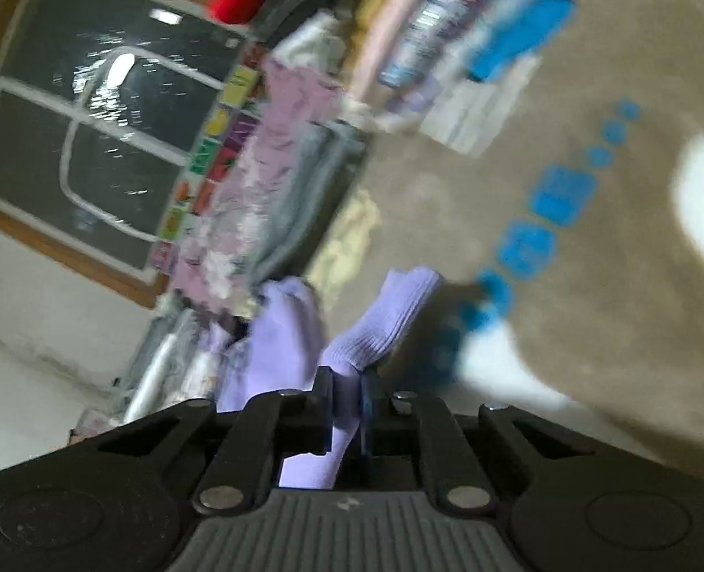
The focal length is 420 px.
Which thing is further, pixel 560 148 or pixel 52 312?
pixel 52 312

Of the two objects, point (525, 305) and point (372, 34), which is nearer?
point (525, 305)

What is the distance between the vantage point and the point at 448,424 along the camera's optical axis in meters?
0.082

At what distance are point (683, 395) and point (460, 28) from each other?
0.280 metres

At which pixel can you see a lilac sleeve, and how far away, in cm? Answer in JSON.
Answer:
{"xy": [383, 323], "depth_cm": 14.8}

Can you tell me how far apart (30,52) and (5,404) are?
182.5 centimetres

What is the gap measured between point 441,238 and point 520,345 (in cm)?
11.0

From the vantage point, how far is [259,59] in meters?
1.531

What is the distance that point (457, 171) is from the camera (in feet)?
0.877

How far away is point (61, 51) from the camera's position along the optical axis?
4.571ft

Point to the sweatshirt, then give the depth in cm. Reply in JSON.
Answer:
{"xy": [282, 340], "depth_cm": 37.4}

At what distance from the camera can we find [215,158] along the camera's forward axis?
1.705 meters

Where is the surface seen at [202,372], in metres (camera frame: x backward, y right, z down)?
(-0.626, -0.236, 0.138)

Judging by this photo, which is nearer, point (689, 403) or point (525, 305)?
point (689, 403)

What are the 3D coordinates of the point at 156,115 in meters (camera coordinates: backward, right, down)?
(-1.602, -0.861, -0.749)

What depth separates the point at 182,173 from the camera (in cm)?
172.8

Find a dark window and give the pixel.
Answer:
[96, 132]

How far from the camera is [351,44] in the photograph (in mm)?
294

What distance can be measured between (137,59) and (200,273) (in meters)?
1.013

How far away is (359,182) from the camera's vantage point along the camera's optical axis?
1.584ft
